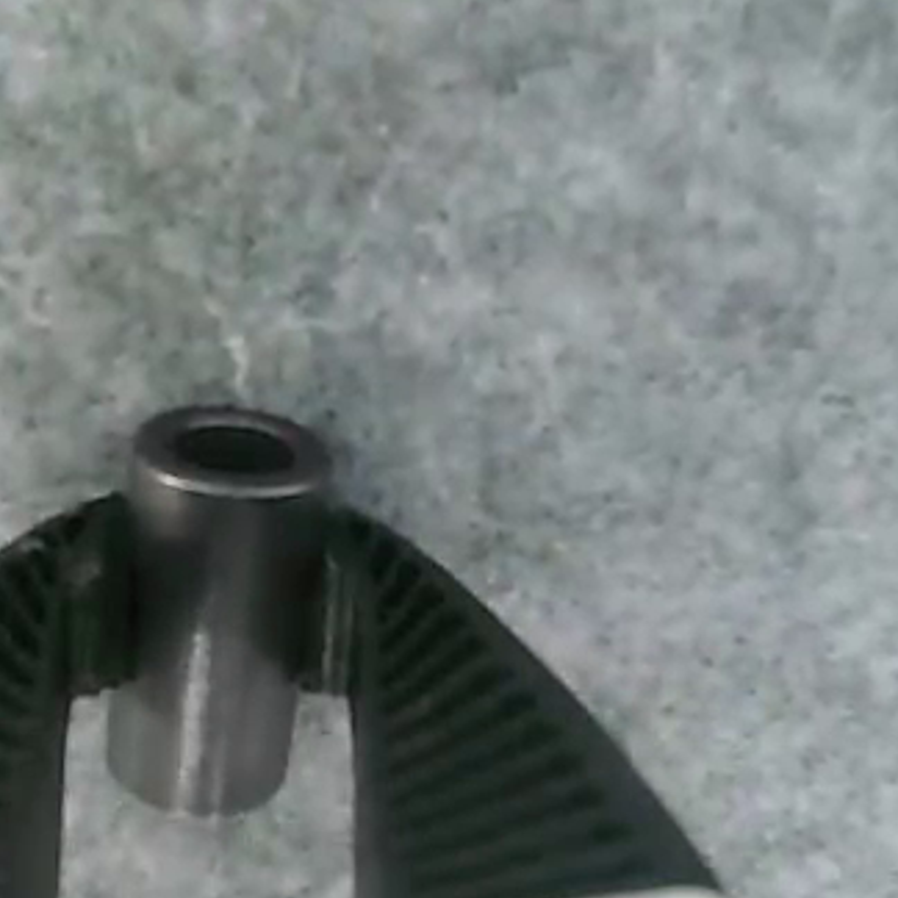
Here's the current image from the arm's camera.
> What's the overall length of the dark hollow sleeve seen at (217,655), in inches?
1.5 in or so.
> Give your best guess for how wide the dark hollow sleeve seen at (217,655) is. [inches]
roughly 0.7 in
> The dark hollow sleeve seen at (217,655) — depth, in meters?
Close to 0.112 m.
